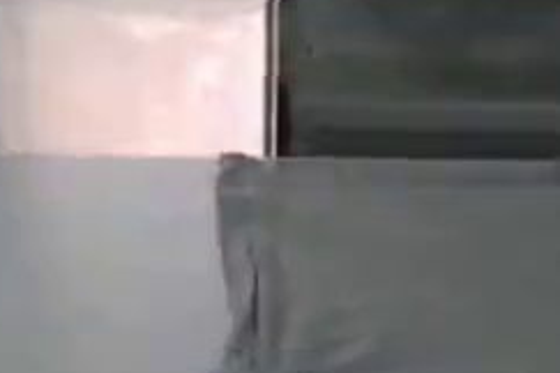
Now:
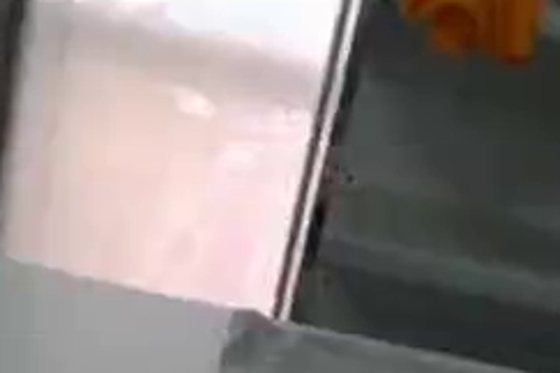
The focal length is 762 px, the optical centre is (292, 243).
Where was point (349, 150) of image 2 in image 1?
[302, 20]
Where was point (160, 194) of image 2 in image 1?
[137, 108]
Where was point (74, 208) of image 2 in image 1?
[61, 138]
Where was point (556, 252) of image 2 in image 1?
[511, 80]
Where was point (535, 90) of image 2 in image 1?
out of view
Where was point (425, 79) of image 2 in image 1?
out of view
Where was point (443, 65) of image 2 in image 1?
out of view
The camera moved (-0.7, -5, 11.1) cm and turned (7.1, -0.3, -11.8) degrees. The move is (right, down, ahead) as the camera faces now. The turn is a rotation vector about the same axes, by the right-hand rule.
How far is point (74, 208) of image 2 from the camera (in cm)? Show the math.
Same point in image 1: (61, 138)
Lens distortion: small
Corrected for the turn = (61, 138) rotated by (-7.1, 0.3, 11.8) degrees = (85, 189)
Shift in y = 189 - 208 = -19 px
Pixels from centre = 189 - 243 = -54 px
Depth = (focal length × move down - pixels from centre × move ahead) / shift = (762 × (-5) - (-54) × 11.1) / (-19) = (-3810 - (-599.4)) / (-19) = -3210.6 / (-19) = 169.0 cm
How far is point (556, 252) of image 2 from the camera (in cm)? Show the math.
Same point in image 1: (511, 80)
Lens distortion: small
Corrected for the turn = (511, 80) rotated by (-7.1, 0.3, 11.8) degrees = (531, 223)
Shift in y = 223 - 252 = -29 px
Pixels from centre = 223 - 243 = -20 px
Depth = (focal length × move down - pixels from centre × move ahead) / shift = (762 × (-5) - (-20) × 11.1) / (-29) = (-3810 - (-222)) / (-29) = -3588 / (-29) = 123.7 cm
